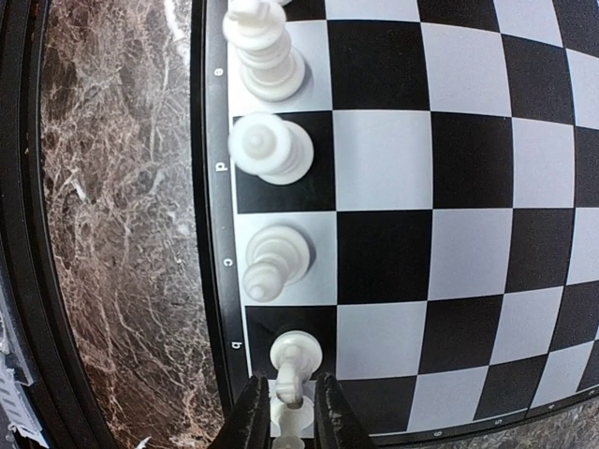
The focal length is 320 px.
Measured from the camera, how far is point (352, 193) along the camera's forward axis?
98 mm

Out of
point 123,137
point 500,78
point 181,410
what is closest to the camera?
point 500,78

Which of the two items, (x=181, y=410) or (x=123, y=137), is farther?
(x=181, y=410)

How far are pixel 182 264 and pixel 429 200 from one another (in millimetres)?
95

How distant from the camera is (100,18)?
4.33 inches

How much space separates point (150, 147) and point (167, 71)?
3.2cm

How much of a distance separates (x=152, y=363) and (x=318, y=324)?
8.8 cm

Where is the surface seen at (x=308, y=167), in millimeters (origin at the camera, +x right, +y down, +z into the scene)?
(5, -17, 92)

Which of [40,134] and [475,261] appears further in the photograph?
[40,134]

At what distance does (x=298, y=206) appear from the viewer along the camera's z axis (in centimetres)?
10.0

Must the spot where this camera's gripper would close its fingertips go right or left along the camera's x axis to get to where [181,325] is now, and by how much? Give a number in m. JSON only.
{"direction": "left", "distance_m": 0.048}

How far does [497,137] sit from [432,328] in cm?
7.0

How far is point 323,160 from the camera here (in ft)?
0.32

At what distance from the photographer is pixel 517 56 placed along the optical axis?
8.4 centimetres

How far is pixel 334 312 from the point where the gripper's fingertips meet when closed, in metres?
0.03

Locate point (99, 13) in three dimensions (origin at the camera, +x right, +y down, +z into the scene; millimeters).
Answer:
(-90, -100, 110)

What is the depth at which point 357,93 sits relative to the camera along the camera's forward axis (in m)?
0.09

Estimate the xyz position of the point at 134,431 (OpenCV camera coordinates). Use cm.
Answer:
(-9.2, 12.1, 14.6)

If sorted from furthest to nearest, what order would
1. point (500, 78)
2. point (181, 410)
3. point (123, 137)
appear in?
1. point (181, 410)
2. point (123, 137)
3. point (500, 78)

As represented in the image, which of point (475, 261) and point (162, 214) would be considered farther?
point (162, 214)

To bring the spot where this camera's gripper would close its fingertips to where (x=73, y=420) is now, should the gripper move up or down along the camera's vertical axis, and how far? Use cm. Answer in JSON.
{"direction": "down", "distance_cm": 7.8}

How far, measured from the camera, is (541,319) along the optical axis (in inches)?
3.87

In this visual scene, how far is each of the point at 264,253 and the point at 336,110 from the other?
48mm

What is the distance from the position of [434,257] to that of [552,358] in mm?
84

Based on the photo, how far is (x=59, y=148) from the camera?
0.400 ft

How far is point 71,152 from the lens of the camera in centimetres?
12.2

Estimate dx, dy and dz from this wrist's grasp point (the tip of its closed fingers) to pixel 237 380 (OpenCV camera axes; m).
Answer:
(-0.021, 0.008, 0.020)
